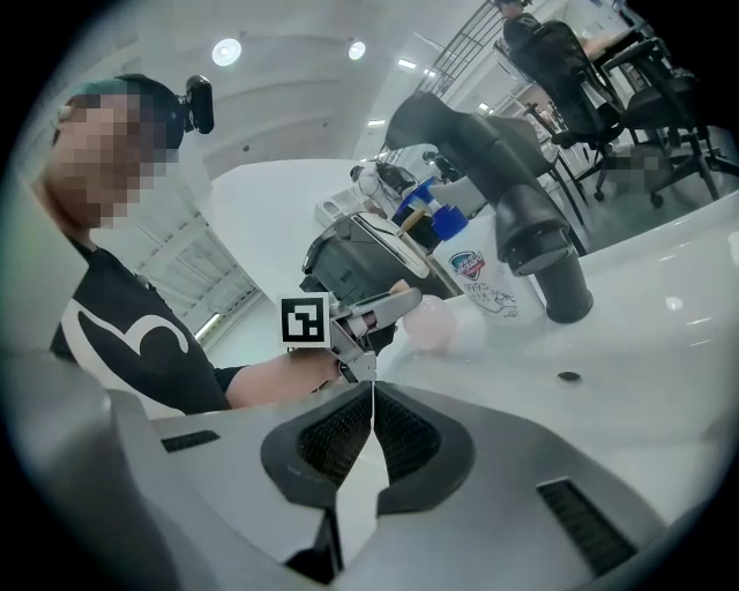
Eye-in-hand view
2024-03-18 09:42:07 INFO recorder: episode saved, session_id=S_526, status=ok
Prompt: Range to the bottle at (486, 278), in m?
Response: 0.14

Prompt: dist the spot at (271, 344) to the bottle at (486, 278), in m?
Response: 4.31

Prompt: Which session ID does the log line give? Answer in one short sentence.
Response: The session ID is S_526.

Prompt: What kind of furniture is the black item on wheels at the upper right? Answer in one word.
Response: Chair

Prompt: Looking at this photo, what's the depth of the spot at (286, 169), in m?
Response: 2.48

Prompt: Give the depth of the spot at (315, 174) relative to the camera. Report lengths in m.
Response: 2.69

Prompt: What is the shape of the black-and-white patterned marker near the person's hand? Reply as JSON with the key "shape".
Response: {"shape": "square"}

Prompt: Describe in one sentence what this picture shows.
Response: A fisheye view past a gripper's jaws shows a person in a black top at a white surface with a pump bottle and a pink round object, with a black robotic arm and office chairs beyond.

